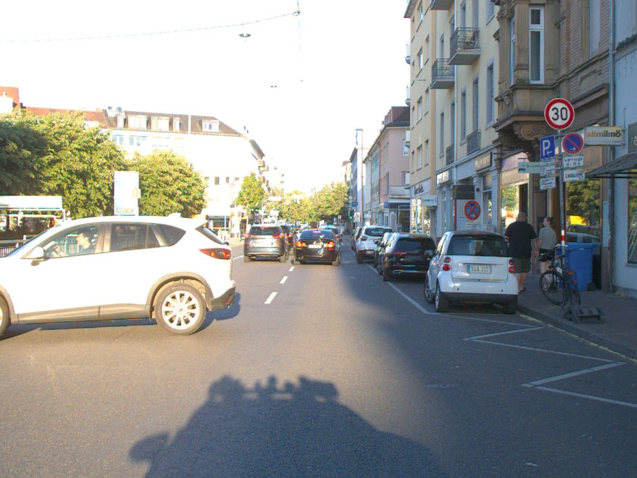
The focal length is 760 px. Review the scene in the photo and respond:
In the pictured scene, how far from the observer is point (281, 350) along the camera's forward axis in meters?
9.93

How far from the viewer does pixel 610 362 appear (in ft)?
31.0

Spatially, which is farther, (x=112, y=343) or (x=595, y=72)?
(x=595, y=72)

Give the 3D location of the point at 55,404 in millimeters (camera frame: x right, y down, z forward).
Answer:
(-2328, 1395, 6845)

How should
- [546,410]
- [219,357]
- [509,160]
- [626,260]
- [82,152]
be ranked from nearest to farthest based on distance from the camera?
[546,410] < [219,357] < [626,260] < [509,160] < [82,152]

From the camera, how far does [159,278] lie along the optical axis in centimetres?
1092

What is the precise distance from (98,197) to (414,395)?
4373cm

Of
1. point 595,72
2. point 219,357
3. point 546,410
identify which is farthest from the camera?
point 595,72

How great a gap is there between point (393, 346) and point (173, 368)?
318cm

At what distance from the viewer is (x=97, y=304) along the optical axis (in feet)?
35.4

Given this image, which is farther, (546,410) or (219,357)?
(219,357)

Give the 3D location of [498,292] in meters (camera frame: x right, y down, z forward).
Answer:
(3.49, 0.99, 14.65)

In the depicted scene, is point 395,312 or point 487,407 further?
point 395,312

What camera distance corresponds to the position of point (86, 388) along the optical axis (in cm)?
756

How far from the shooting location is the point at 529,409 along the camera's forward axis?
22.2 feet

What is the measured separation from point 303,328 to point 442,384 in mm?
4670

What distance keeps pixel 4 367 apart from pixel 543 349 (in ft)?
22.4

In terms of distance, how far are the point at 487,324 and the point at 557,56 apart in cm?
1105

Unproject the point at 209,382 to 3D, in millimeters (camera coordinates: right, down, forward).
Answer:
(-1110, 1382, 7804)

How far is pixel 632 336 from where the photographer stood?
11.0 m

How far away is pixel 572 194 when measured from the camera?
842 inches

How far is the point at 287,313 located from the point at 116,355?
5229mm

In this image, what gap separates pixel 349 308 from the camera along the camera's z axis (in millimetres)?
15473
